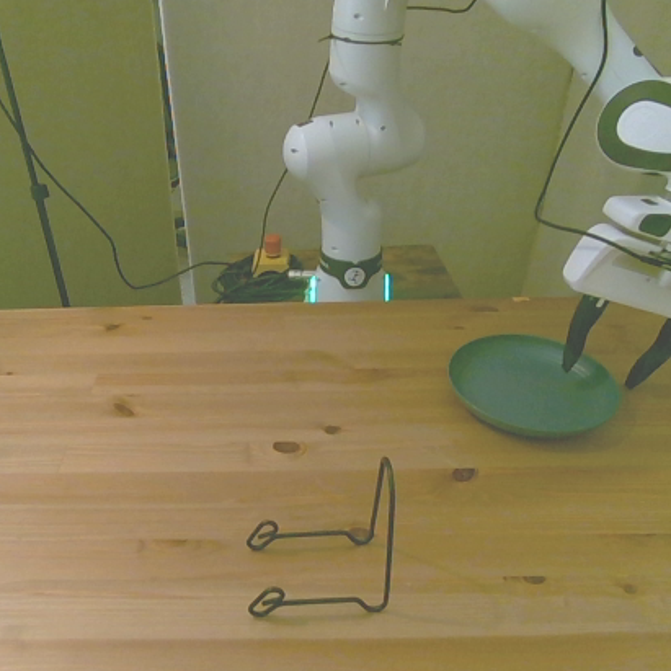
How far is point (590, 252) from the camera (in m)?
0.675
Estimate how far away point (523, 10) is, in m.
0.715
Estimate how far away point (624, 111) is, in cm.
65.0
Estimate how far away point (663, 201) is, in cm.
66.1
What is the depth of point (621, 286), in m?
0.689
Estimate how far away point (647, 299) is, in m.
0.695
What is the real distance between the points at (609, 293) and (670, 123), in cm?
17.7
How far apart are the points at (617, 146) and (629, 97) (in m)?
0.048
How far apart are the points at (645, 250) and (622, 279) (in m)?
0.037
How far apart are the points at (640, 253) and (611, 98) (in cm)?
16.7
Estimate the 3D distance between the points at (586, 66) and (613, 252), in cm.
25.8
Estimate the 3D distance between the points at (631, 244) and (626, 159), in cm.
9.0
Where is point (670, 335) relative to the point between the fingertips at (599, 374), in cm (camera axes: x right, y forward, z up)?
5.9, -3.9, 4.6
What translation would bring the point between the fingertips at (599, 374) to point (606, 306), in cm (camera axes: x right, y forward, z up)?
-2.2, -5.3, 7.9
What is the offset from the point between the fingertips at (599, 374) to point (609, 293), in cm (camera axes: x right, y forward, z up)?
-2.6, -6.8, 9.2
